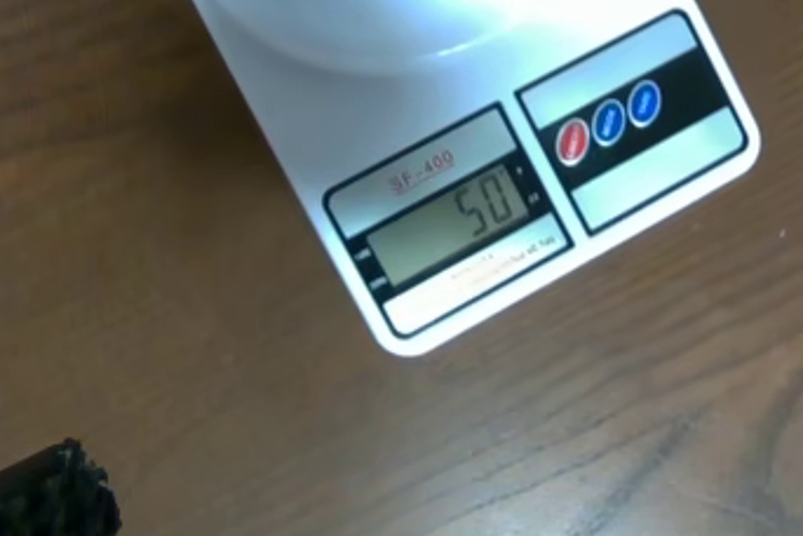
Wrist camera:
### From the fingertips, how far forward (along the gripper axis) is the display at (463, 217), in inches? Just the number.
6

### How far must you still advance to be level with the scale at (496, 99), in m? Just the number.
0.18

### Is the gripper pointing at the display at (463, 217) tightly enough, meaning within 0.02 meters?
no

